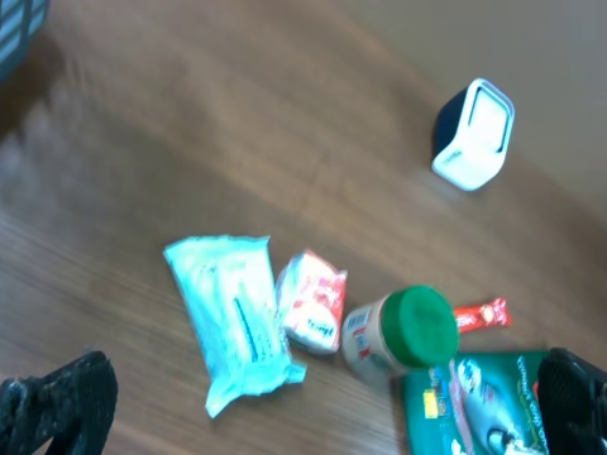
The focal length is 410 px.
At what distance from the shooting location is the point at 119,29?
395mm

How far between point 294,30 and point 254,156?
0.733 ft

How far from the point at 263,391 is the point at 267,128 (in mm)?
264

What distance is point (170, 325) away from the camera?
0.306m

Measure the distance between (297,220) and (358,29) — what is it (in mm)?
370

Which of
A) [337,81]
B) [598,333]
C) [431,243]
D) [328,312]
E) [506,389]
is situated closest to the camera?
[328,312]

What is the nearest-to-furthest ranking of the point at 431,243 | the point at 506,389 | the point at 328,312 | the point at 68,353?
1. the point at 68,353
2. the point at 328,312
3. the point at 506,389
4. the point at 431,243

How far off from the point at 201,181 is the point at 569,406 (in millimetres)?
335

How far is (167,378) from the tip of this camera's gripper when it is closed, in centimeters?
23.1

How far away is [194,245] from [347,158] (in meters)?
0.228

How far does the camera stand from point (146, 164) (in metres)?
0.350

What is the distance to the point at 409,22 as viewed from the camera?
597 mm

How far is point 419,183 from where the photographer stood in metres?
0.531

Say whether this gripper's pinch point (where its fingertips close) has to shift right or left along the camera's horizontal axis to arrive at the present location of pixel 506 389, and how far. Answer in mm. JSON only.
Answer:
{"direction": "right", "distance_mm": 216}

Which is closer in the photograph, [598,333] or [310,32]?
[310,32]

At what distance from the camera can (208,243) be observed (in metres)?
0.328

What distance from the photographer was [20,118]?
0.316 m

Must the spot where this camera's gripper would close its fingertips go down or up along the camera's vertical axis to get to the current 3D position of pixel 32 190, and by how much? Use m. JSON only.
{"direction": "up", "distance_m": 0.060}

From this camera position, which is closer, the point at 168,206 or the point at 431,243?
the point at 168,206

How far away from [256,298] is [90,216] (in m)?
0.136

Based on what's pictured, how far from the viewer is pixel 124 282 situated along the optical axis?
304 millimetres

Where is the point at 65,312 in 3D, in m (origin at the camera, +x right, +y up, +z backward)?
(-0.156, -0.056, -0.278)

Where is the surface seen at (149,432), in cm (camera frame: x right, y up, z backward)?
(-10.0, -13.4, -27.2)

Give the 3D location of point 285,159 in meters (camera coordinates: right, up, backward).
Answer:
(-0.018, 0.071, -0.430)

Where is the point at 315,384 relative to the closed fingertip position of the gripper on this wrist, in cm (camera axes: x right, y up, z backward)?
(0.6, -9.8, -24.8)

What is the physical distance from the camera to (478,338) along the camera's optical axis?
0.465 meters

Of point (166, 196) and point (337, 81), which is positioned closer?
point (166, 196)
